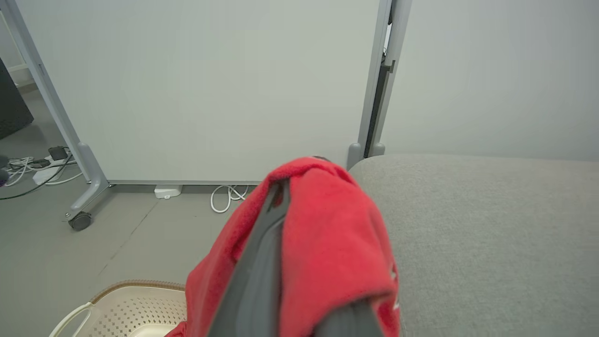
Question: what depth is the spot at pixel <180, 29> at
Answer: 58.2cm

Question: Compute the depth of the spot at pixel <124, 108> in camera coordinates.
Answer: 70.3cm

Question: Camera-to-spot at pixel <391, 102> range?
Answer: 68.5cm

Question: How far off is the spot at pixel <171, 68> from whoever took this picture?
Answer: 63.6cm

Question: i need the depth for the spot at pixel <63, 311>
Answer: 53.0cm

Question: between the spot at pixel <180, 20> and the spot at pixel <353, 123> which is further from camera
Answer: the spot at pixel <353, 123>

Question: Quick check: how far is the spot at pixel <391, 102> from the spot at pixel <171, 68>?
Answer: 64.5cm

